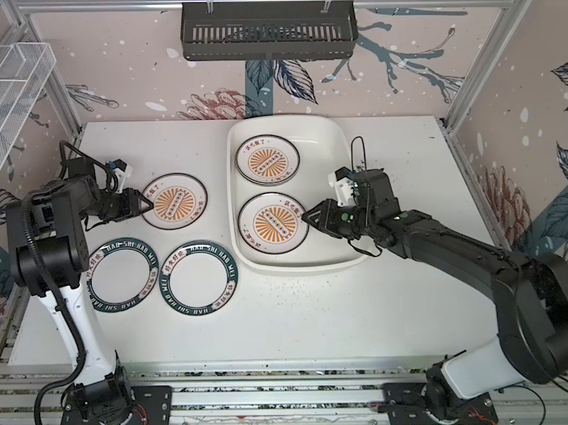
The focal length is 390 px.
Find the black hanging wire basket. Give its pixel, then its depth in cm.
(209, 31), 95.6 cm
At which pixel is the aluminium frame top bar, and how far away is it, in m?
(25, 0), 0.944 m
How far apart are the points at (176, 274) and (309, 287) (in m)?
0.310
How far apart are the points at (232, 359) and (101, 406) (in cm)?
25.6
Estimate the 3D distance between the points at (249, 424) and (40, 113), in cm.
93.0
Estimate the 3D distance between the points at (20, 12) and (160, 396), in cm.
91.1
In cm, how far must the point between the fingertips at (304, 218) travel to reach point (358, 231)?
15.3
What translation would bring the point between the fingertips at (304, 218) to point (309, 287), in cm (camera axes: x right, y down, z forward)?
1.3, 15.9, 1.0
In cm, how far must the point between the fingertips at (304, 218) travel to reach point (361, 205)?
18.3
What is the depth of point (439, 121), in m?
1.248
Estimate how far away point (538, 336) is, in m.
0.442
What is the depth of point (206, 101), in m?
1.218
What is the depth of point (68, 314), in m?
0.585
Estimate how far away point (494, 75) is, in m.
1.080
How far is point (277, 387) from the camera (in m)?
0.779
